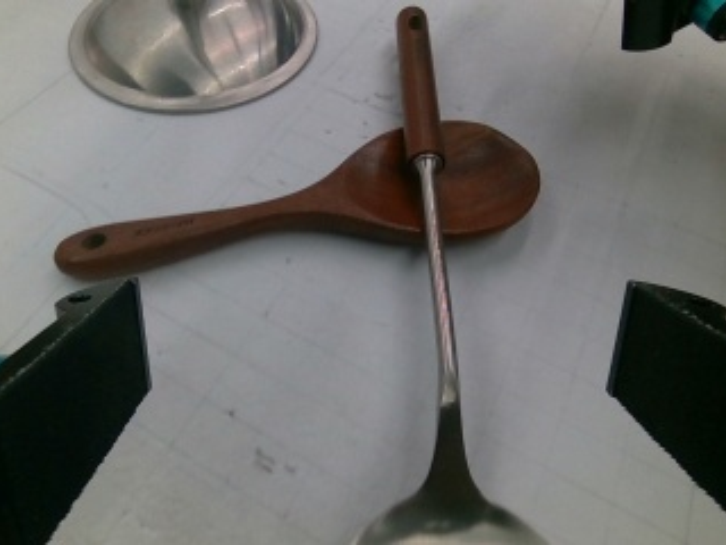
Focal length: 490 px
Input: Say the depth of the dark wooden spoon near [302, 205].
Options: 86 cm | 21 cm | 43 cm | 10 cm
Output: 21 cm
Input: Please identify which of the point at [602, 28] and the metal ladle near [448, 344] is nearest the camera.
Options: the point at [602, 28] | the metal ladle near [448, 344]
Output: the metal ladle near [448, 344]
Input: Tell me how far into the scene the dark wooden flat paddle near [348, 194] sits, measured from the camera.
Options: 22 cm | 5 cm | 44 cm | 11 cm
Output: 22 cm
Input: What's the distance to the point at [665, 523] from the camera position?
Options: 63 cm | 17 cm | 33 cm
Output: 17 cm
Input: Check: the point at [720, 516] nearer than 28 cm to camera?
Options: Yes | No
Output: Yes
